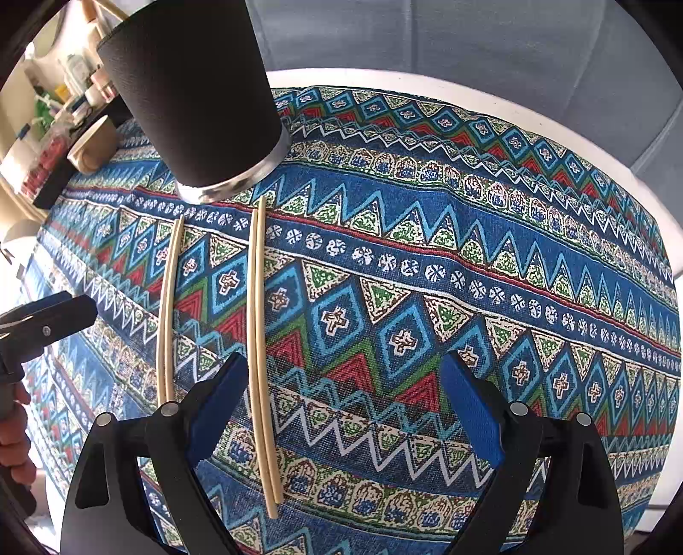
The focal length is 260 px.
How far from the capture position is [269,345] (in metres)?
0.137

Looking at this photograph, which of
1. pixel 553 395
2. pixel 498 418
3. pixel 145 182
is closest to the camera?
pixel 498 418

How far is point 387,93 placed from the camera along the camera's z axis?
0.739ft

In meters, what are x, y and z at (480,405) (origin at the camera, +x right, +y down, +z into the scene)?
(0.048, 0.041, 0.073)

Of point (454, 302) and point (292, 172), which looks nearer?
point (454, 302)

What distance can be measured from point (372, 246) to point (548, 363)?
0.133 meters

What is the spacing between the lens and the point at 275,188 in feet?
0.594

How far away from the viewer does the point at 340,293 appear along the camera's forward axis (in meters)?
0.145

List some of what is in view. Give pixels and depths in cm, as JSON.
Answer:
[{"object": "single chopstick", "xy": [169, 308], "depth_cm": 14.8}]

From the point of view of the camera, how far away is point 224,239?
16.9cm

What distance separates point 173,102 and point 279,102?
0.562 ft

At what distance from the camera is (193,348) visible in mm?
139

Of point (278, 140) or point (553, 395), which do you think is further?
point (278, 140)

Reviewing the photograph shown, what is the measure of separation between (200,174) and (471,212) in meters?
0.199

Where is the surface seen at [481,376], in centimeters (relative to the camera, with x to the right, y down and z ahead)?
(7.5, 4.9, 11.9)

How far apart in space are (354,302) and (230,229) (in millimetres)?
103

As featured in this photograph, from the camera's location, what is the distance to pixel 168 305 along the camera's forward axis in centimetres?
14.9

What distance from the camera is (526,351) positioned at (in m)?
0.120
